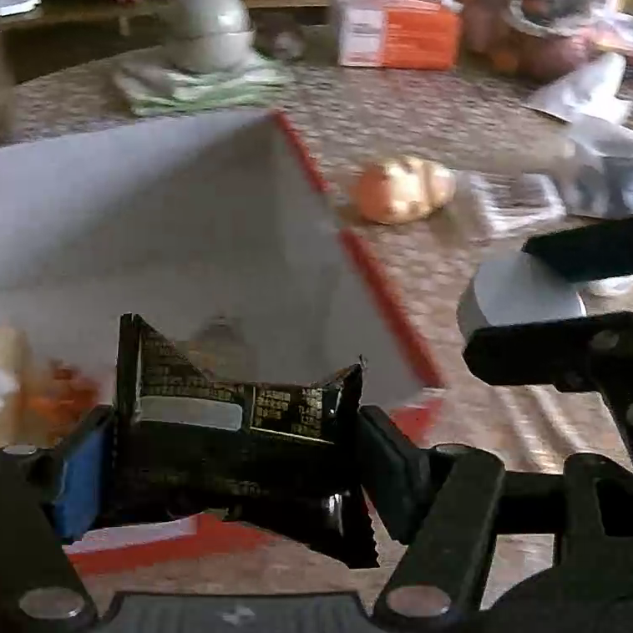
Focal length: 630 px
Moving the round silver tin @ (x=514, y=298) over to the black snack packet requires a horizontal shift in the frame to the left.
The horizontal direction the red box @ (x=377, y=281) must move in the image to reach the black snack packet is left.
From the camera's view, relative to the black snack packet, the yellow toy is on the right.
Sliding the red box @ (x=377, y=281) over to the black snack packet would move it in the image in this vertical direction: down.
